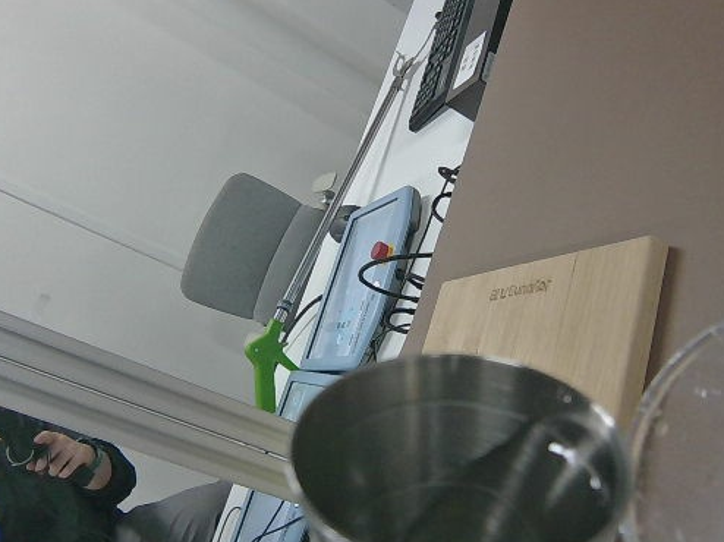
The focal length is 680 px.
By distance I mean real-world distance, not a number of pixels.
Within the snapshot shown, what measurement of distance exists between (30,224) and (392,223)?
67.77 inches

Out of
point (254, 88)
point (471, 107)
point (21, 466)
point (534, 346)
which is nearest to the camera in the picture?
point (534, 346)

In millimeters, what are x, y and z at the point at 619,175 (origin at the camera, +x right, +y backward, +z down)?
(188, -491, -70)

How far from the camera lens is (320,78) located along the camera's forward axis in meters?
2.626

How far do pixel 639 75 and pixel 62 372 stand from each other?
49.3 cm

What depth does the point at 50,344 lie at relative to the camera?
51.4cm

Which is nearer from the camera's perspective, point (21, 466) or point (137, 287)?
point (21, 466)

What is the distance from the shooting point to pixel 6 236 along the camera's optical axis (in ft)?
7.457

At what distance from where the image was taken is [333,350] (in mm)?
1034

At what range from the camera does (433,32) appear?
1.349m

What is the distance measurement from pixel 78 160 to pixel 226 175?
51.6 centimetres

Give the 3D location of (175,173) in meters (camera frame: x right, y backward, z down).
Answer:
(-0.686, -2.521, -0.359)

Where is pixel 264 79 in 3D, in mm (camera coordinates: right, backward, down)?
(-379, -2652, -746)

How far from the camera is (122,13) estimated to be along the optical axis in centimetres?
245.8

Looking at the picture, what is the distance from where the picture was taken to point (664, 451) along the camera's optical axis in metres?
0.139

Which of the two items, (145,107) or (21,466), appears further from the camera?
(145,107)

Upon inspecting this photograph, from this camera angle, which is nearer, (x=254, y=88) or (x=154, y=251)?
(x=154, y=251)

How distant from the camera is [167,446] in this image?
54.0 centimetres

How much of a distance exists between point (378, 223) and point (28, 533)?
95.2 cm

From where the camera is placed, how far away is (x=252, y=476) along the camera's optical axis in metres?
0.568

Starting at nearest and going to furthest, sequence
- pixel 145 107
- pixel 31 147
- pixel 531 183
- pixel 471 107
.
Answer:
pixel 531 183 → pixel 471 107 → pixel 31 147 → pixel 145 107

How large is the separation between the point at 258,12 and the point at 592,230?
2229mm

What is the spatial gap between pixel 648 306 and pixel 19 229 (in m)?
2.302
